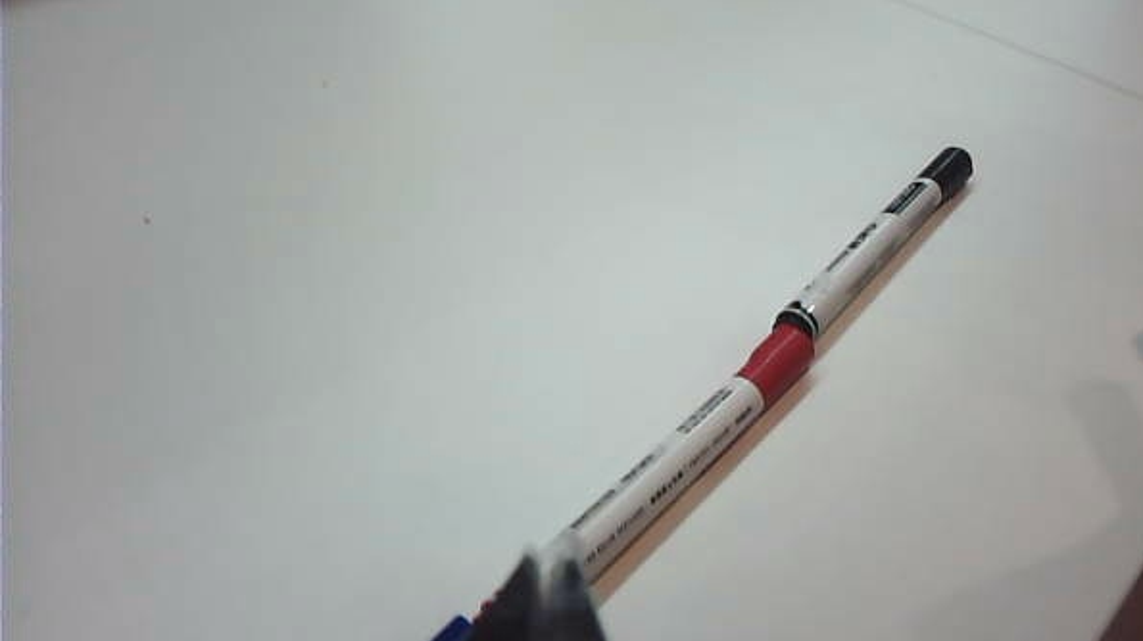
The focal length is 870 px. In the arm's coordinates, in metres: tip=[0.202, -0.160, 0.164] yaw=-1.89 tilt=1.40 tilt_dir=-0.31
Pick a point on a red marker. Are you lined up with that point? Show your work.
Red marker: at (692, 444)
Spot straight below the gripper: below the image
Error right in the image ≈ 0.023 m
Error up in the image ≈ 0.120 m
Image right, in the arm's axes = (cos(yaw), sin(yaw)) = (cos(-1.89), sin(-1.89)) = (-0.314, -0.949)
Image up, in the arm's axes = (-sin(yaw), cos(yaw)) = (0.949, -0.314)
Move = error right × image right + error up × image up = 0.023 × (-0.314, -0.949) + 0.120 × (0.949, -0.314) = (0.107, -0.060) m
Target = tip + move = (0.202, -0.160) + (0.107, -0.060) = (0.309, -0.220) m
Length of the move = √(0.107² + (-0.060)²) = 0.123 m
Lined up (within 0.02 m)? 0.123 ≥ 0.02, so no
